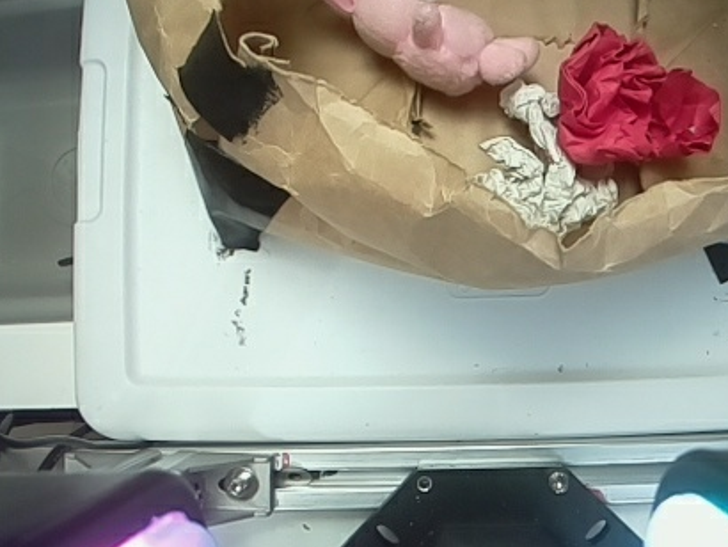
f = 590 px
Range to the red paper at pixel (634, 98)? Give it in meters. Reply in plain English. Write 'None' for anything that's not in the picture.
Answer:
It's about 0.221 meters away.
How much further away from here is point (59, 384) than the off-white paper wad at pixel (544, 180)? Give it in meters. Reply in plain English. Write 'None' for anything that's not in the picture.
Answer:
By about 0.053 meters.
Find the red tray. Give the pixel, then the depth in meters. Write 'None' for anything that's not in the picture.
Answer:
None
Which one is farther, camera-wise: point (512, 114) or point (23, 304)? Reply in plain English.
Answer:
It would be point (23, 304).
Point to the pink plush bunny, then give the depth in meters. Write 'None' for anything that's not in the picture.
Answer:
(421, 25), 0.243 meters
Locate a white tray and estimate the distance from the camera (meters). Write 'None' for anything that's not in the picture.
Answer:
(494, 343), 0.263 meters
